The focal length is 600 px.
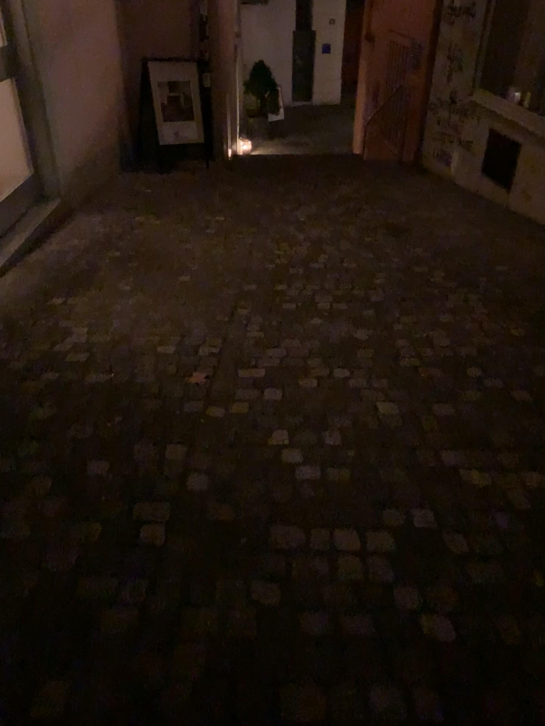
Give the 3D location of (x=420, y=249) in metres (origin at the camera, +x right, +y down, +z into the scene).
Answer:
(1.06, -0.75, 4.28)

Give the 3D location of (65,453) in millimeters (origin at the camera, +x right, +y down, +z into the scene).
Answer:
(-707, 339, 2059)

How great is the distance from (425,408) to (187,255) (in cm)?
233

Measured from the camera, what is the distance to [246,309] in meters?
3.35

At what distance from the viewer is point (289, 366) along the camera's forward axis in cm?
273

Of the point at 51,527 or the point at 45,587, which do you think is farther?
the point at 51,527

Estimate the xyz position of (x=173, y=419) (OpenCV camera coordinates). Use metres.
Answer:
(-0.38, 0.25, 2.33)

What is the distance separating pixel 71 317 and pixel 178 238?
4.97 feet

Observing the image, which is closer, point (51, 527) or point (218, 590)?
point (218, 590)

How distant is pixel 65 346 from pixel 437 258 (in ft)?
8.31

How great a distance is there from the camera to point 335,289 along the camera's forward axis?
3621 mm

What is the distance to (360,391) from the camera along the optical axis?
8.25 ft

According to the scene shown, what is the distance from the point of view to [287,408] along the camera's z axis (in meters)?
2.41

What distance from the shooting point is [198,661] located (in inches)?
55.3

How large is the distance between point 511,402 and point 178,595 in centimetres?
154

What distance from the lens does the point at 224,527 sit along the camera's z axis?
1.82 metres

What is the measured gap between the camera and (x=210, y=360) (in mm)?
2785

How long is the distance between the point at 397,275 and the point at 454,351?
43.6 inches

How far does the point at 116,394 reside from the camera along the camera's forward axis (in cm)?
248

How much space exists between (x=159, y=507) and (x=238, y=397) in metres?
0.74
